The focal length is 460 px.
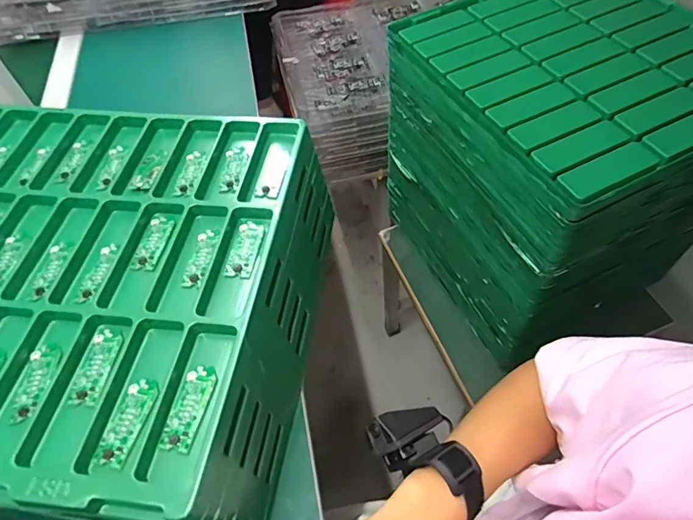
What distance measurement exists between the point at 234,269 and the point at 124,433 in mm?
144

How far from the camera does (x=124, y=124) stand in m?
0.52

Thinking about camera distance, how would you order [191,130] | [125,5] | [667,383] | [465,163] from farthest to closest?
[125,5] → [465,163] → [191,130] → [667,383]

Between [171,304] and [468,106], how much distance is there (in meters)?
0.40

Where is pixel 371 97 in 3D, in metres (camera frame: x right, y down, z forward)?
(0.051, -0.325, 0.915)

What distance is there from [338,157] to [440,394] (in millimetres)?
645

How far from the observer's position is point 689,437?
0.21 m

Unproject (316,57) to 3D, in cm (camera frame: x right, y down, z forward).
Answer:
(-6.4, -44.1, 100.3)

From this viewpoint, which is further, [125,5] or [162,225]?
[125,5]

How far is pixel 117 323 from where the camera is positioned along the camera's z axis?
0.38 m

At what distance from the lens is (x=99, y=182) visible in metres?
0.48

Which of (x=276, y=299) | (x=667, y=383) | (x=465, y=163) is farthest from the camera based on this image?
(x=465, y=163)

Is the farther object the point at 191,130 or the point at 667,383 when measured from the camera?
the point at 191,130

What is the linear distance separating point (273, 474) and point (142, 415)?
13.4 cm

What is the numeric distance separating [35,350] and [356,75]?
0.78 meters

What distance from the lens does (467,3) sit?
0.68 meters

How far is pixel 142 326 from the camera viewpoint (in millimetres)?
367

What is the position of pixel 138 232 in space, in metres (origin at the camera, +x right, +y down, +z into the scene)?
(-0.189, -0.025, 0.433)

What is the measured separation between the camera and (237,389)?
345mm

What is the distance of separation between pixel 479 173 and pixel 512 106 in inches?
5.50

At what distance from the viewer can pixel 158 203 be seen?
0.44 meters

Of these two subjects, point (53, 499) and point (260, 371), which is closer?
point (53, 499)

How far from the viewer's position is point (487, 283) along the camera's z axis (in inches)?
26.54
